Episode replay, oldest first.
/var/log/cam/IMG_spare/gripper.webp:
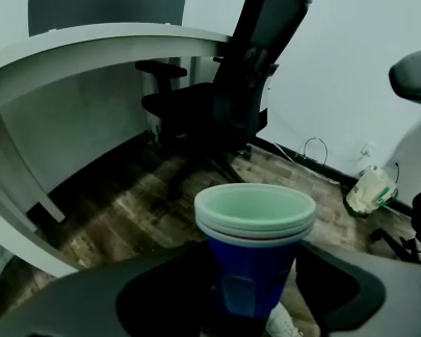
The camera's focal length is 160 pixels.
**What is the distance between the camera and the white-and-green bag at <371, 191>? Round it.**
approximately 0.63 metres

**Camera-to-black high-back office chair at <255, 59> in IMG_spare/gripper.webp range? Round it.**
approximately 0.54 metres

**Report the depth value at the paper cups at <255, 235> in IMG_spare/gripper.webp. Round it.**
approximately 0.06 metres

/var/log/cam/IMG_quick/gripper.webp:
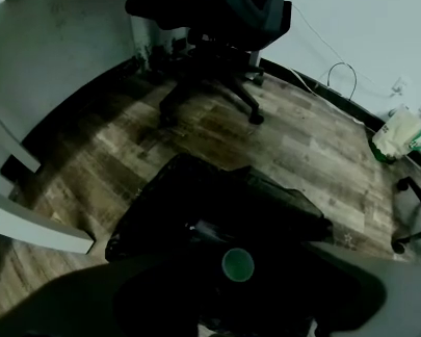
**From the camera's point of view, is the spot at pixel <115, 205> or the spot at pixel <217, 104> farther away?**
the spot at pixel <217, 104>

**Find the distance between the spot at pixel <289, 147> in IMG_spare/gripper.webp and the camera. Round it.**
approximately 1.12 metres

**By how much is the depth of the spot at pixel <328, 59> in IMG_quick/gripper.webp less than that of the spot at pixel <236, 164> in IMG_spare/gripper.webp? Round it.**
0.48 metres

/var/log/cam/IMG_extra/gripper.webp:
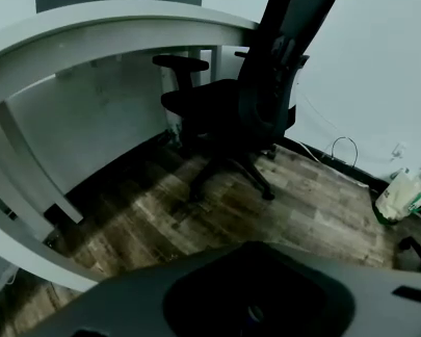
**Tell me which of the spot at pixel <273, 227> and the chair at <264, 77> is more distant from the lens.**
the spot at pixel <273, 227>

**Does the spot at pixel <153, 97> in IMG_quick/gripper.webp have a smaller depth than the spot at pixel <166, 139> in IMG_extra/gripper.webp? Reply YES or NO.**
YES

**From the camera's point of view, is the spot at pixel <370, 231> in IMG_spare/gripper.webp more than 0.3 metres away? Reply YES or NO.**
YES

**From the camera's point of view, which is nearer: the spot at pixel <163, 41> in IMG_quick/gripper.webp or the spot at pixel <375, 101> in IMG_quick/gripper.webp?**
the spot at pixel <375, 101> in IMG_quick/gripper.webp

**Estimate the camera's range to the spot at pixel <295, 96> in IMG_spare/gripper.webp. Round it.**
approximately 0.88 metres

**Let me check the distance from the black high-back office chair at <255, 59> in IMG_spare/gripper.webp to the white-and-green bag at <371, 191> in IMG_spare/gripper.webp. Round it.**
approximately 1.01 metres

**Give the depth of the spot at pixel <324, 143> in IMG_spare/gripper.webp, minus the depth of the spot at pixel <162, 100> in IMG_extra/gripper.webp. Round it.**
0.18 metres

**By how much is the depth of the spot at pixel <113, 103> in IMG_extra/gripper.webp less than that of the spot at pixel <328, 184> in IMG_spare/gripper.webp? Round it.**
0.17 metres

